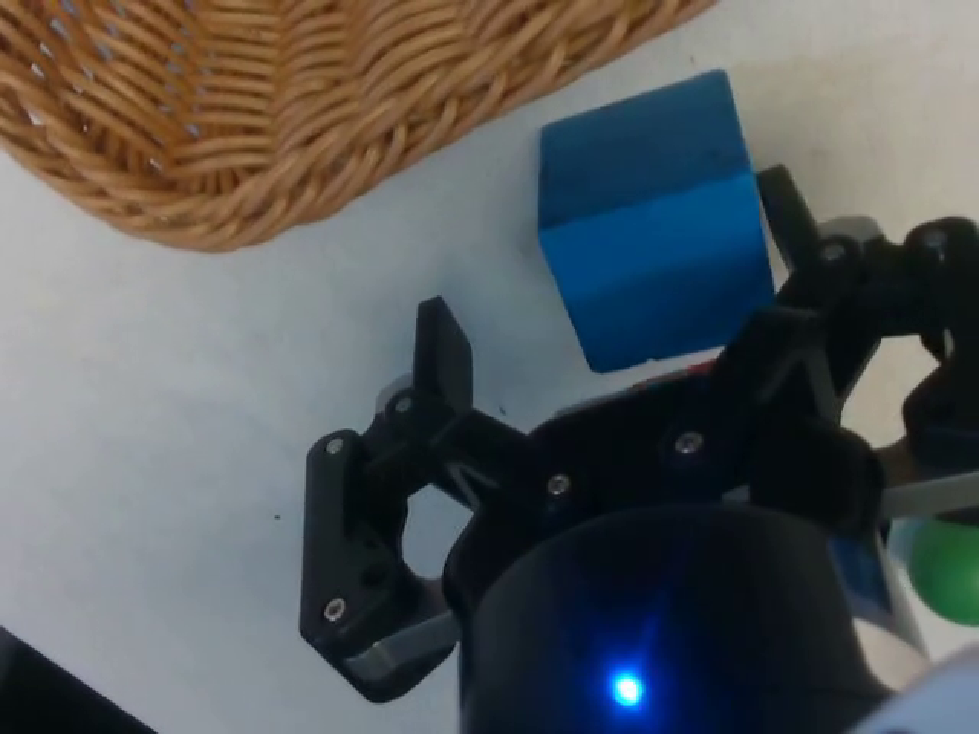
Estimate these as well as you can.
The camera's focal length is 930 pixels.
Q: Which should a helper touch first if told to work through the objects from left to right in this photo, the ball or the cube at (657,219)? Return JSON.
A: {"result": "the cube"}
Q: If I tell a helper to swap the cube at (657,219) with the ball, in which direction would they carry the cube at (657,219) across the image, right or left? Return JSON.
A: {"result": "right"}
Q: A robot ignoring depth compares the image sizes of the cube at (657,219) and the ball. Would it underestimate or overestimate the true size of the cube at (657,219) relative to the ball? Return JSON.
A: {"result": "overestimate"}
